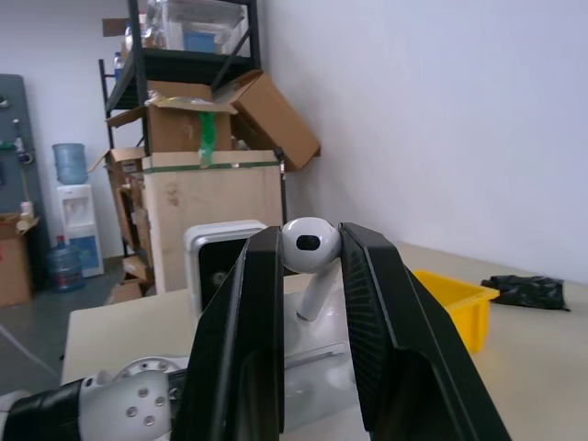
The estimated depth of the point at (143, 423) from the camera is 9 inches.
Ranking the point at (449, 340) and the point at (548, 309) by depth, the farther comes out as the point at (548, 309).
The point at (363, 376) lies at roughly 3 inches from the camera.
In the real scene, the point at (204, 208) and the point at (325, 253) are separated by 39 inches, point to point.
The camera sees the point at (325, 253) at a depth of 4 inches.
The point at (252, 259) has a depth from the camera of 3 inches.
